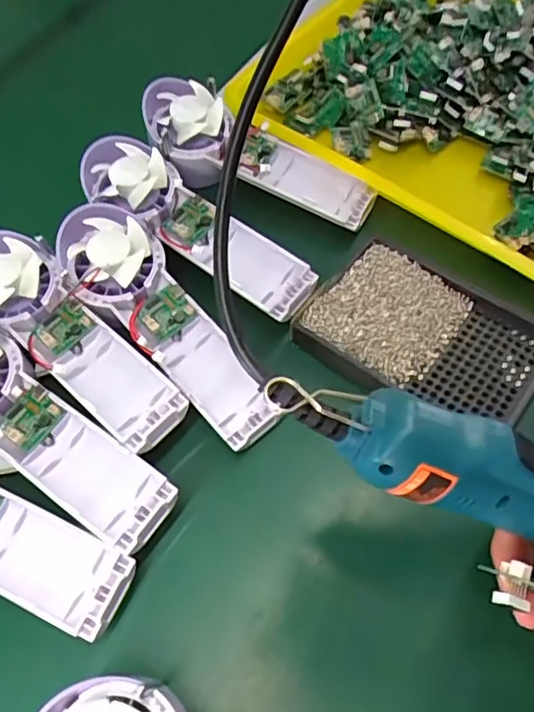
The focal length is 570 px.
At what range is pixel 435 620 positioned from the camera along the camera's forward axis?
0.294 metres

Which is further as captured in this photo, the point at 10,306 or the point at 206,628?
the point at 10,306

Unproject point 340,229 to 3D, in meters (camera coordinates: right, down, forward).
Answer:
(0.050, -0.087, 0.392)

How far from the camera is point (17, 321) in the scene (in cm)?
35.0

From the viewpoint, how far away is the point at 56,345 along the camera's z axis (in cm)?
33.7

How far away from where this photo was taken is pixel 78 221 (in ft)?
1.149

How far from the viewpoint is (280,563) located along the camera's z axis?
30.0 centimetres

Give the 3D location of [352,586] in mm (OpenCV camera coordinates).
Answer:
(45, 120, 299)

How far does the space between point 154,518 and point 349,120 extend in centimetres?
31.5

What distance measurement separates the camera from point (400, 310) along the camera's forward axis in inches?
13.74

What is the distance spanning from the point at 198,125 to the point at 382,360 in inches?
7.90

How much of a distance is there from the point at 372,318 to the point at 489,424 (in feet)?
0.486

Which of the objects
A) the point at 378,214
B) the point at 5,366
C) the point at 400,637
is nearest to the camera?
the point at 400,637

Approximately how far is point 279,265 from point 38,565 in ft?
0.722

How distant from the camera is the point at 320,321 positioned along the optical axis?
1.146 ft

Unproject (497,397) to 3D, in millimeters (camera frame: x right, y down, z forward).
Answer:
(132, 24, 329)

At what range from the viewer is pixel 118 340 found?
33.7cm

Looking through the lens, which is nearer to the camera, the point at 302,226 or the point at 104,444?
the point at 104,444

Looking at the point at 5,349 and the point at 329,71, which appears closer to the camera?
the point at 5,349

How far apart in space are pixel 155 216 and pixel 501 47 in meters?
0.275

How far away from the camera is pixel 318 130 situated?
0.429 metres

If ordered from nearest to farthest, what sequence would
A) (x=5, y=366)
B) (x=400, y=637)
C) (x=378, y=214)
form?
(x=400, y=637) → (x=5, y=366) → (x=378, y=214)

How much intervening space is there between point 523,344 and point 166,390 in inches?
8.36
